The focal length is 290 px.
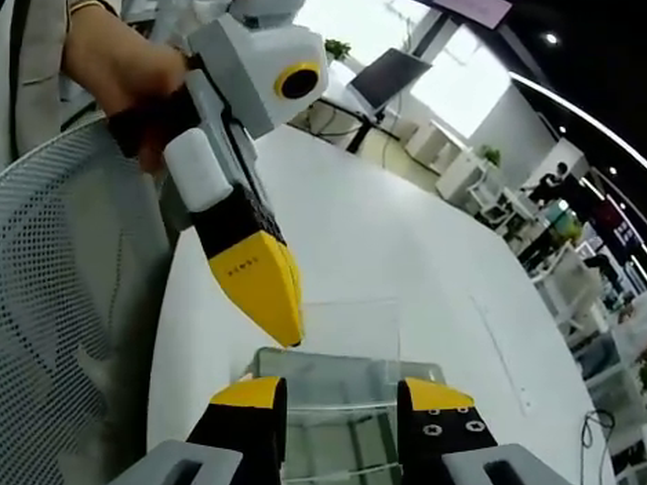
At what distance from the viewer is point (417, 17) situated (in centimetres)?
346.8

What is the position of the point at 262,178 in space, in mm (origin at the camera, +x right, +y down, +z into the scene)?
(-104, -109, 482)

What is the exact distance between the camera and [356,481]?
0.659 feet

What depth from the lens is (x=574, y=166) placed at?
384.3cm

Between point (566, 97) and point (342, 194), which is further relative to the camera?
point (566, 97)

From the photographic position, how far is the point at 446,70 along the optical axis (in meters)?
4.14

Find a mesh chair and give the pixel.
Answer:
(26, 369)

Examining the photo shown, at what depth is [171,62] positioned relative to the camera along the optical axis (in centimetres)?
11.1

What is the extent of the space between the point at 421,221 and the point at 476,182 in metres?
3.24

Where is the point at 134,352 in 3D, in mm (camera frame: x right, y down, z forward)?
(-177, 99, 216)

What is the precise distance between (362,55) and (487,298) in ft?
14.76

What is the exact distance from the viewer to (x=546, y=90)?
3.42 metres

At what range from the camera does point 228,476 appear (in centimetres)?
4.6

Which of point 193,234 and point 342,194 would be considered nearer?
point 193,234

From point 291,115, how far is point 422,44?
921mm

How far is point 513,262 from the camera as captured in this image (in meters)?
0.99

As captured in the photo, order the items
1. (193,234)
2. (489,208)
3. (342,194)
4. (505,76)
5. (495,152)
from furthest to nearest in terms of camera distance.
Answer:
(505,76) > (495,152) > (489,208) > (342,194) > (193,234)

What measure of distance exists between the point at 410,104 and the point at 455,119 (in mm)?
945
